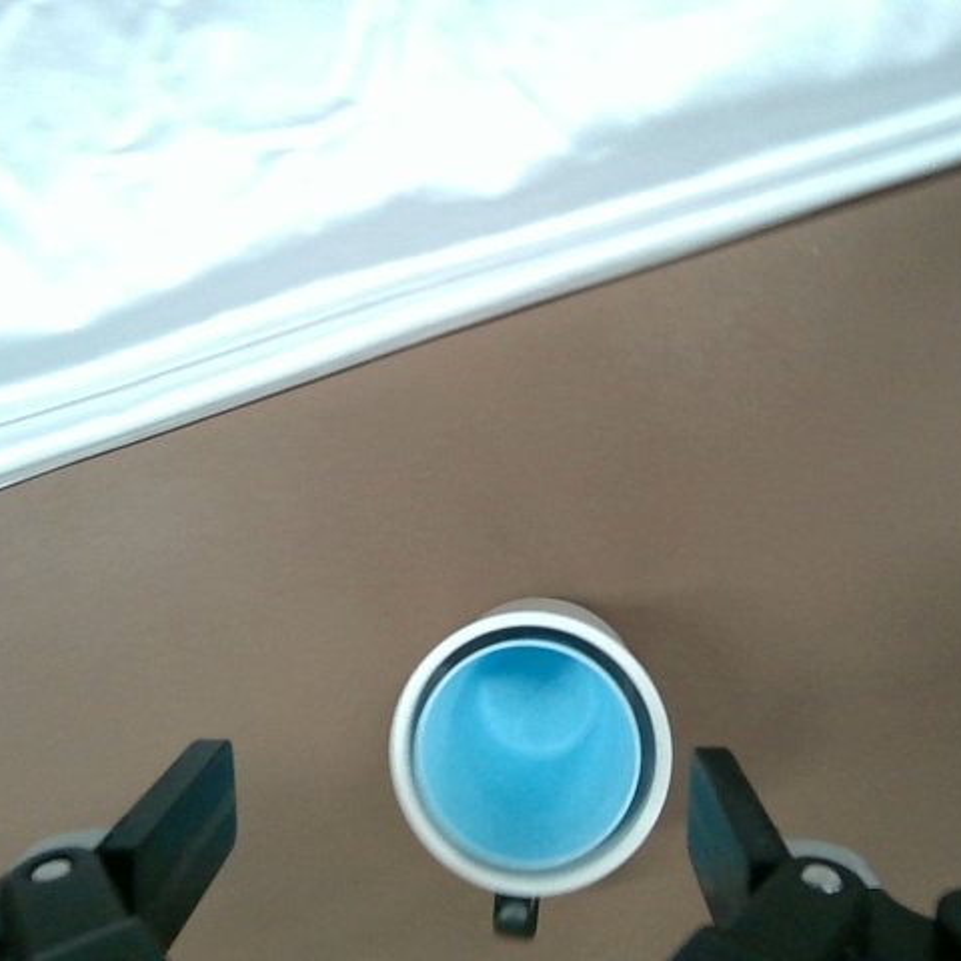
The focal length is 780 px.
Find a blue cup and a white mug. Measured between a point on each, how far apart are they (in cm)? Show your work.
Blue cup: pixel (527, 765), depth ≈ 32.7 cm
White mug: pixel (421, 799), depth ≈ 26.4 cm
Gap across the image ≈ 3.9 cm
Depth gap = 32.7 − 26.4 = 6.3 cm
Distance = √(gap across the image² + depth gap²) = √(3.9² + 6.3²) = 7.4 cm
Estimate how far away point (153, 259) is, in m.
0.357
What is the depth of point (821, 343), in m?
0.335
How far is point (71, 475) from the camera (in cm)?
36.1
